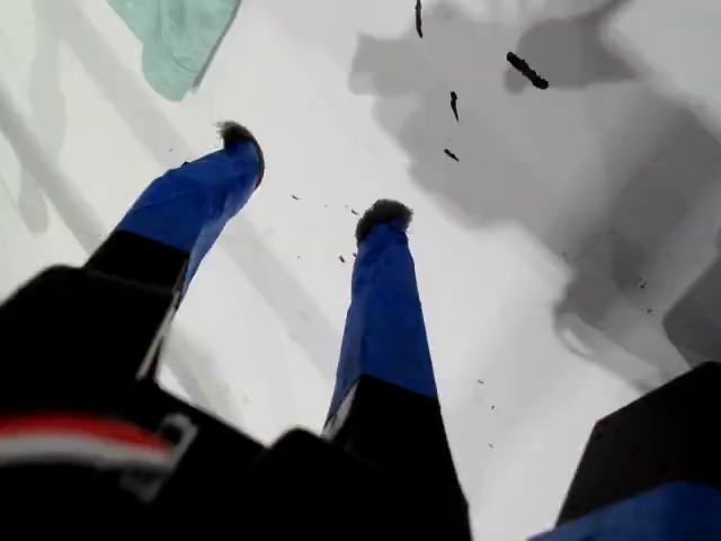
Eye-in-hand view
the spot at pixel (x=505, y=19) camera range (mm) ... 151
